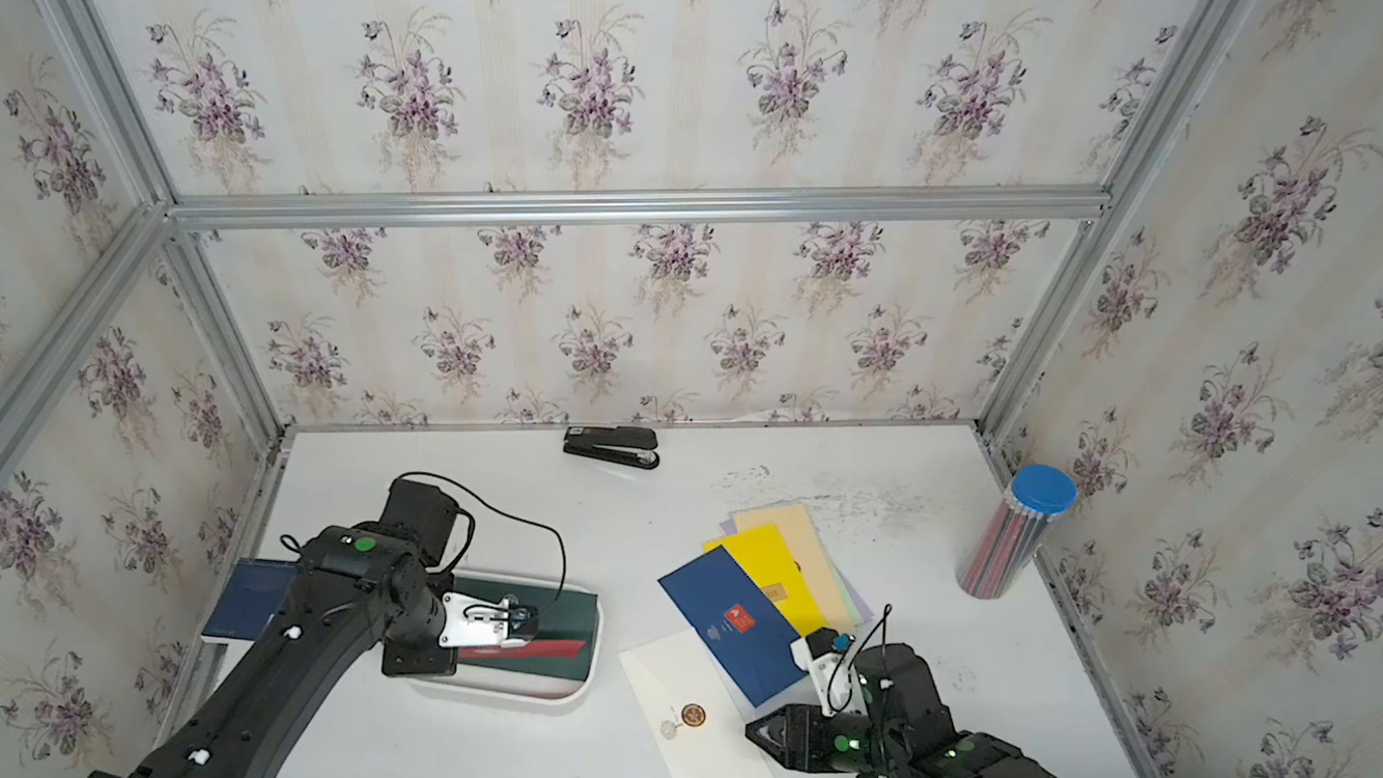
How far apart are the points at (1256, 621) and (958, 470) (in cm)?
44.7
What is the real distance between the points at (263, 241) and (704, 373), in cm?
66.2
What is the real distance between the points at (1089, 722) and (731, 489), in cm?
54.8
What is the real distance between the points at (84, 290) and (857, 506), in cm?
101.8
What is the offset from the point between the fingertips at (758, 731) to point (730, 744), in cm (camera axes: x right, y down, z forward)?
-2.6, 2.7, 3.9
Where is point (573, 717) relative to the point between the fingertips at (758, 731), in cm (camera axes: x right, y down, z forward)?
-21.2, 0.0, 5.6
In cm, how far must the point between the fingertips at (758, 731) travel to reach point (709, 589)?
22.8
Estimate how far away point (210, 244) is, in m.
1.016
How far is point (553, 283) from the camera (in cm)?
108.1
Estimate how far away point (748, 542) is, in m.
1.084
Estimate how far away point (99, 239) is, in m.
0.866
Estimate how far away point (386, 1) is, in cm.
81.2
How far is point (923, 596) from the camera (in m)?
1.030
